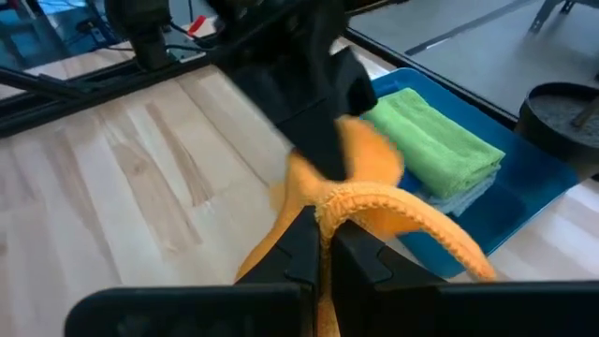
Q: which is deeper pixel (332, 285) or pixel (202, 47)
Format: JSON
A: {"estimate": "pixel (202, 47)"}
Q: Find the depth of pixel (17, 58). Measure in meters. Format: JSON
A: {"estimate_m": 2.013}
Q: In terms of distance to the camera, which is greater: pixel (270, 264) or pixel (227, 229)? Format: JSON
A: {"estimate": "pixel (227, 229)"}
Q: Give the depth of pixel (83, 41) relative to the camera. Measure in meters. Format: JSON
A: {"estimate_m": 2.118}
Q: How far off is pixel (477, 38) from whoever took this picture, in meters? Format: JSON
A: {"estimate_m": 2.480}
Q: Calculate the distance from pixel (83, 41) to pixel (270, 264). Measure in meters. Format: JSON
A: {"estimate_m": 2.707}
